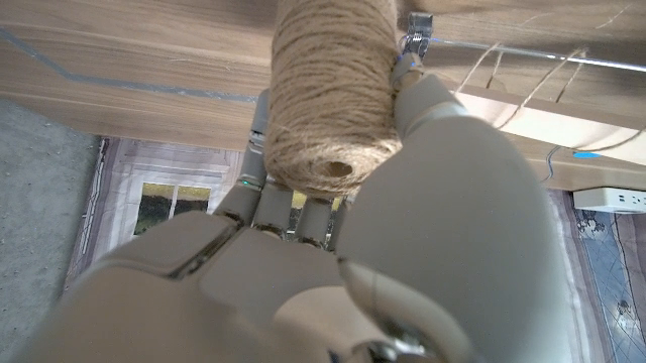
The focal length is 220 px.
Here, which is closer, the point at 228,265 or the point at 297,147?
the point at 228,265

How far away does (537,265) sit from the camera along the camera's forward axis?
0.04 meters

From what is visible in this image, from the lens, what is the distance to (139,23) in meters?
0.23

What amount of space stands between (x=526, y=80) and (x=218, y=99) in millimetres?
400

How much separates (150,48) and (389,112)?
30.4 centimetres

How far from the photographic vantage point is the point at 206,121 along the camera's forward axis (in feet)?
1.41

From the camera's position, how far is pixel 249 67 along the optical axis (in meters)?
0.27

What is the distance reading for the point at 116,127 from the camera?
0.50 m

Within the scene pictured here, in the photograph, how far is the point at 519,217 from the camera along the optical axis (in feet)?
0.15

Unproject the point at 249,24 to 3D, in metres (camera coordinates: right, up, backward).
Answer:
(-0.074, 0.145, -0.213)

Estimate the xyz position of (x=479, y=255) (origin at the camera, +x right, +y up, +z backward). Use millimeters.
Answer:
(30, -12, -44)

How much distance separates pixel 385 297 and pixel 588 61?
0.32 metres

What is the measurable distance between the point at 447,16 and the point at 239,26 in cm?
18.8

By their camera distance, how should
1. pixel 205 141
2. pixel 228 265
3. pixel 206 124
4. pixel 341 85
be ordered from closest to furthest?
pixel 228 265
pixel 341 85
pixel 206 124
pixel 205 141

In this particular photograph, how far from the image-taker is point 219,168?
0.58 metres

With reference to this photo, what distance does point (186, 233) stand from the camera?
70 millimetres

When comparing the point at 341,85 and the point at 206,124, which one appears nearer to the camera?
the point at 341,85

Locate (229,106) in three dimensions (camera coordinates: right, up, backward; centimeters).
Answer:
(-15.9, 12.5, -36.4)

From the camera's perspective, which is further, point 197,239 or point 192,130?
point 192,130

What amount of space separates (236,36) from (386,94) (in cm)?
20.7

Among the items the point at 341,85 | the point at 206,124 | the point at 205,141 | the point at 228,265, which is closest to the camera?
the point at 228,265

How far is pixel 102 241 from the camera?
0.54 meters

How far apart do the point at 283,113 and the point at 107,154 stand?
722 mm
